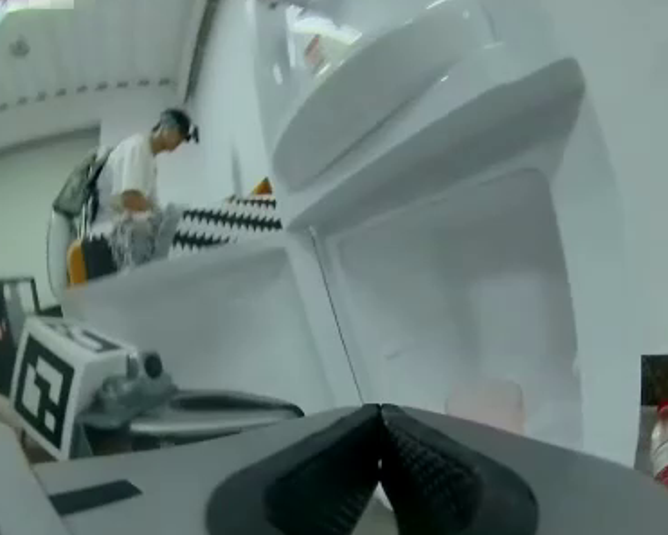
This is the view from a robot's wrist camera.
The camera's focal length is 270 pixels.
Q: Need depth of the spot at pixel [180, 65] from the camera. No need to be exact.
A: 238cm
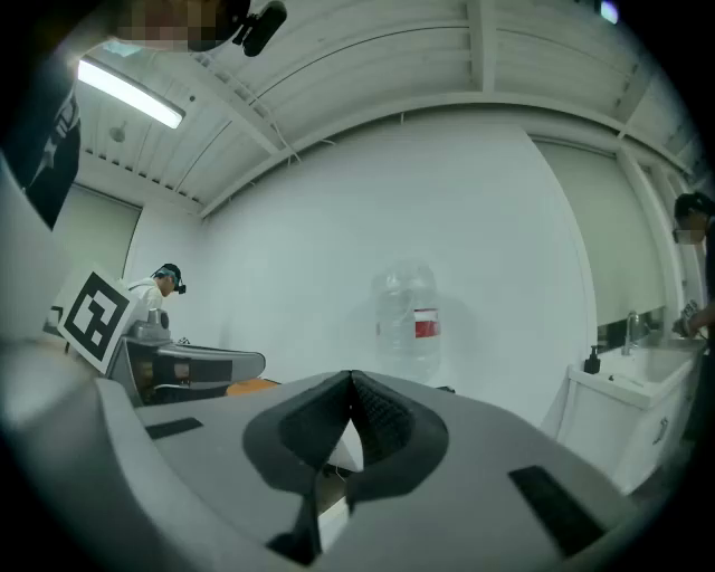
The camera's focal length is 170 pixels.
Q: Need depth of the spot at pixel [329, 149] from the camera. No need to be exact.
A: 131cm
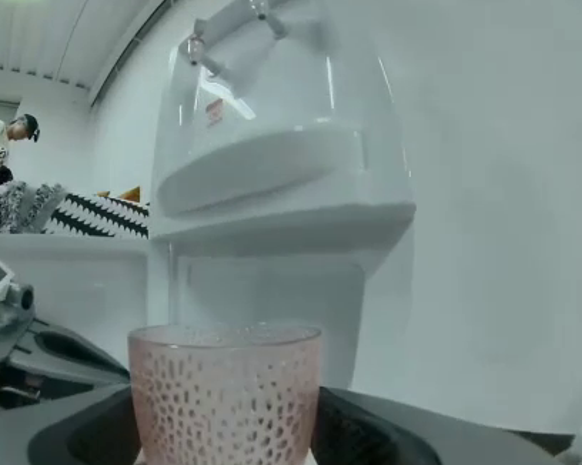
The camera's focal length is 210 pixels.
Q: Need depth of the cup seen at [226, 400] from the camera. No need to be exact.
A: 5cm
